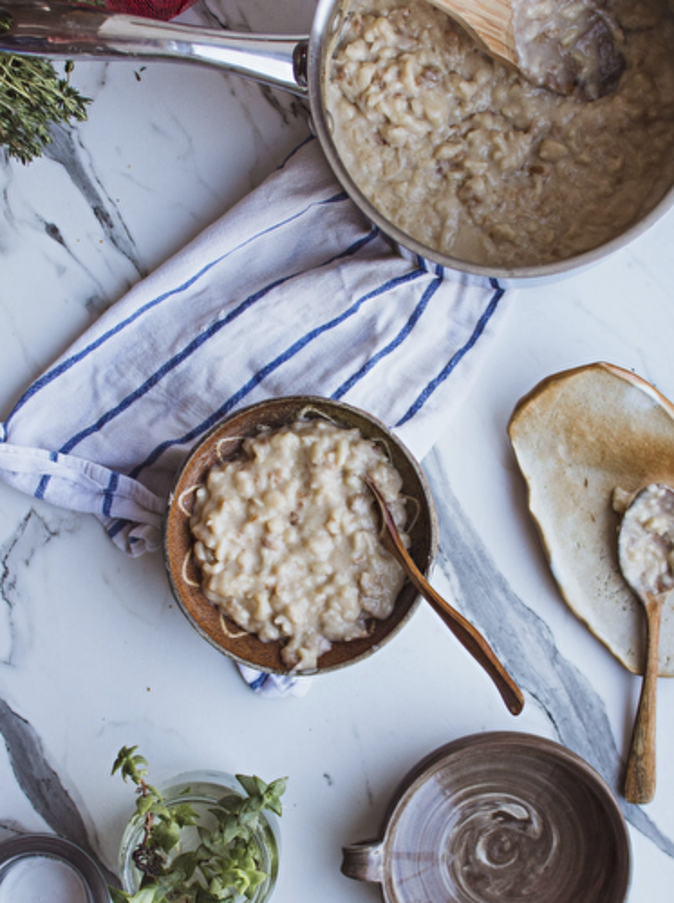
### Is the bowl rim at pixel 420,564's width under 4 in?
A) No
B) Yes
A

